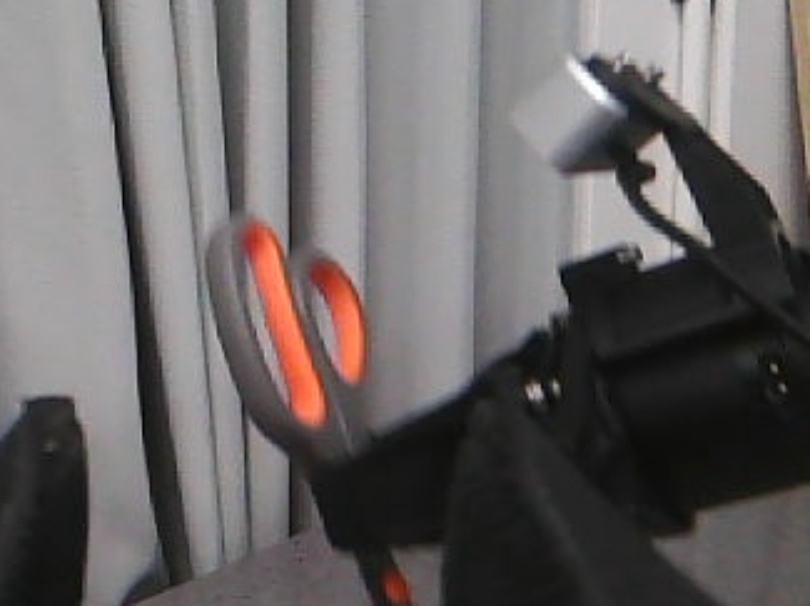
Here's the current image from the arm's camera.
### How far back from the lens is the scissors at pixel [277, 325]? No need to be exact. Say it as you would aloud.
Thirty-four centimetres.

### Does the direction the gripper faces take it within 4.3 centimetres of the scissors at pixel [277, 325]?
No.

